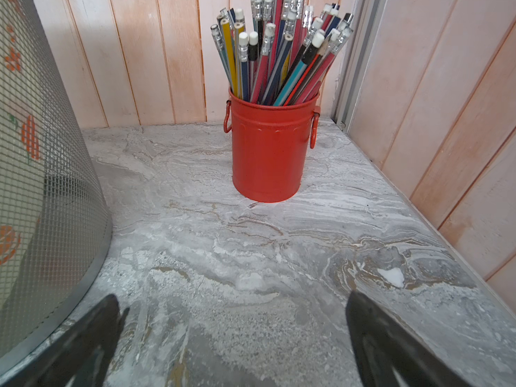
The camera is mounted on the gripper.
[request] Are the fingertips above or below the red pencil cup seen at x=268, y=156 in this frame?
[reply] In the frame, the fingertips are below the red pencil cup seen at x=268, y=156.
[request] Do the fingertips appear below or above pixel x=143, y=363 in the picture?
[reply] In the picture, the fingertips are above pixel x=143, y=363.
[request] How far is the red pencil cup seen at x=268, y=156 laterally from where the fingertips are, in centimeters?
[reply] Roughly 3.2 cm right for the red pencil cup seen at x=268, y=156.
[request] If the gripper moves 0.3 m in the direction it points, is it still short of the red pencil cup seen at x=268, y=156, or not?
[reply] no
